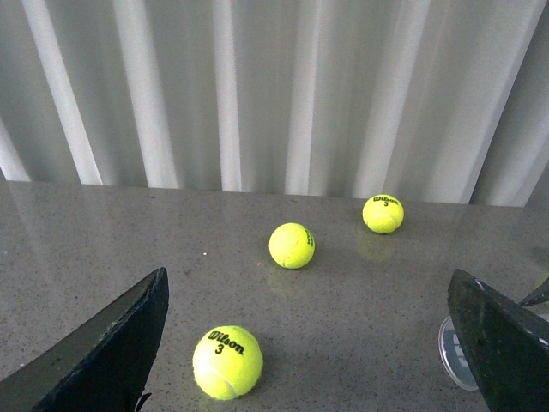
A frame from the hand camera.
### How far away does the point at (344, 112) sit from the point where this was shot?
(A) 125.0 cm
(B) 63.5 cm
B

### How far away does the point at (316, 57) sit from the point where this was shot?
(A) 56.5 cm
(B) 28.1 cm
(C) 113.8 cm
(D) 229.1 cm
A

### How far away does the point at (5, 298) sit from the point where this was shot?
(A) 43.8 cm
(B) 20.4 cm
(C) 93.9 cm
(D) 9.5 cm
A

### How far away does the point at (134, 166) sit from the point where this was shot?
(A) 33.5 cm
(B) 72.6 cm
B

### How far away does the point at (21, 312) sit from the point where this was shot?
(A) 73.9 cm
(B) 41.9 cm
B

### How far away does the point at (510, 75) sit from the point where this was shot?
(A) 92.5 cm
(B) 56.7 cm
B

